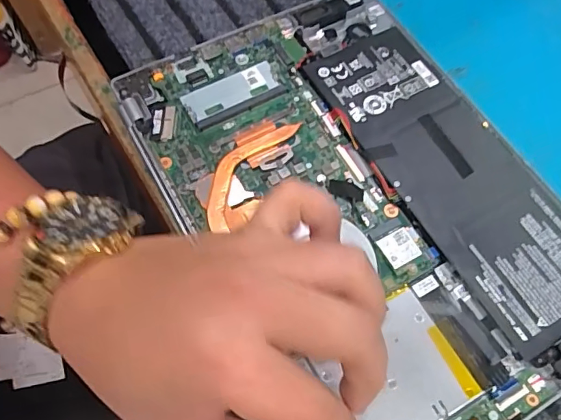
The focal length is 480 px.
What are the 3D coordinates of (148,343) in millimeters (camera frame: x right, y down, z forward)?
(-49, 50, 181)

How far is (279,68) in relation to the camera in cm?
36.5

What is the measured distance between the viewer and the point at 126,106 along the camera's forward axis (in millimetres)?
351

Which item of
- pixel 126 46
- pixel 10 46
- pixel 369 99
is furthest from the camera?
pixel 10 46

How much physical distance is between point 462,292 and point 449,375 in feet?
0.163

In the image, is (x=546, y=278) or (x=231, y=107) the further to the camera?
(x=231, y=107)

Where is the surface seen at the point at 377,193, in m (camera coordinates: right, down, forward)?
(0.064, -0.010, 0.314)

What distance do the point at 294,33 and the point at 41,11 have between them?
125.3 cm

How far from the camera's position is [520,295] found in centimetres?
27.5

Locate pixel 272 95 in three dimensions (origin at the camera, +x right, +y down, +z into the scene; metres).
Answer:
(-0.005, -0.082, 0.355)

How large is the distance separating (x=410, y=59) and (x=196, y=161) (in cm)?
17.3

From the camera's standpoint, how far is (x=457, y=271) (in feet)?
0.939

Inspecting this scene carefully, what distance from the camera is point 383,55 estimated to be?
0.361m

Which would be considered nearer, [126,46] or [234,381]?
[234,381]

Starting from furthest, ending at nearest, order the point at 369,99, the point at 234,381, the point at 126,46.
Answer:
the point at 126,46 > the point at 369,99 > the point at 234,381

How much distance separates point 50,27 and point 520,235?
143.3 centimetres

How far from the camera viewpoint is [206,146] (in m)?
0.335

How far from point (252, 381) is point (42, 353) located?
216mm

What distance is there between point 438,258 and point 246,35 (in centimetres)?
22.1

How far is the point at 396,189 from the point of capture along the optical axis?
1.022 ft

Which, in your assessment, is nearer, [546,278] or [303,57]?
[546,278]

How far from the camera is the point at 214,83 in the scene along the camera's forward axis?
363 millimetres

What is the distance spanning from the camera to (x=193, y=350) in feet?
0.562
